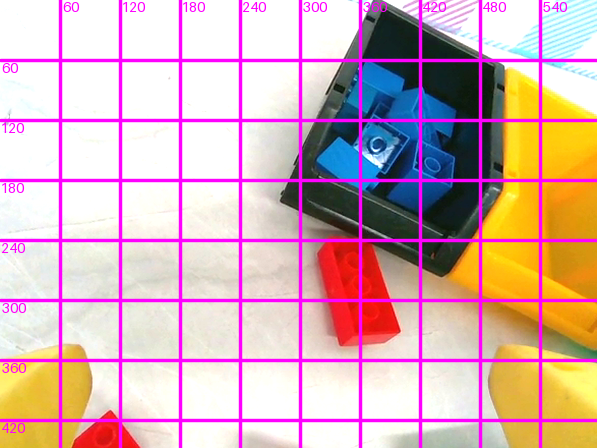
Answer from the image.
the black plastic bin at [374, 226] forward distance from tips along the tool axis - 6.2 inches
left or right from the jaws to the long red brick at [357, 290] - right
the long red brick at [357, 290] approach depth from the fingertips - 5.0 inches
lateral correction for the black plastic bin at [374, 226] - right
